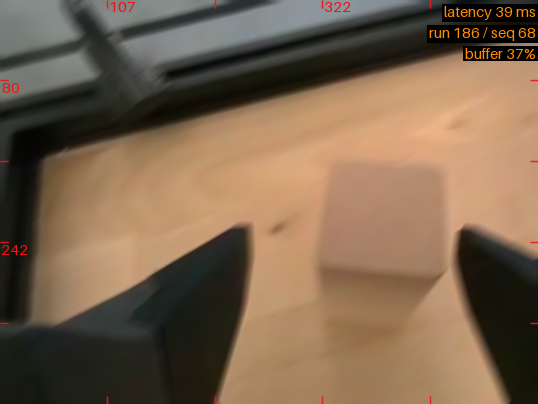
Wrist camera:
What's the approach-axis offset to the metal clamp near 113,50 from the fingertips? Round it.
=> Roughly 9cm.
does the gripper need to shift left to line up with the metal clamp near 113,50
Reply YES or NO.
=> YES.
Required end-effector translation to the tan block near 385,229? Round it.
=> Right by 1cm, up by 1cm, back by 1cm.
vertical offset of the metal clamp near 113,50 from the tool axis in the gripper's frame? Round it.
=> Up by 5cm.
